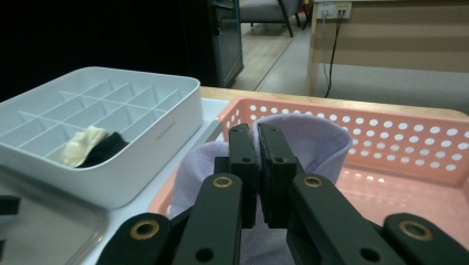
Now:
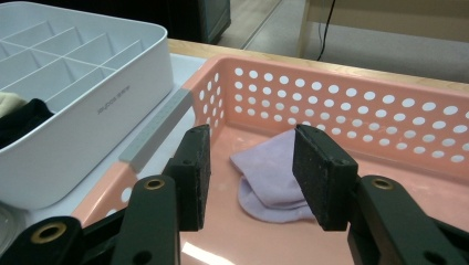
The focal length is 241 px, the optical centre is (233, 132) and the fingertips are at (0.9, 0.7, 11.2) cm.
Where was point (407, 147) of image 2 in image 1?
[396, 158]
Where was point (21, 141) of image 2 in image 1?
[113, 159]
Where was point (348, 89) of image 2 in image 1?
[344, 117]
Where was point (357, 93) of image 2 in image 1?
[351, 119]
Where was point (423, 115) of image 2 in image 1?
[400, 133]
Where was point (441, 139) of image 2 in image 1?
[420, 151]
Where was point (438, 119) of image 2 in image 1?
[415, 136]
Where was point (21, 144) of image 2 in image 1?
[112, 160]
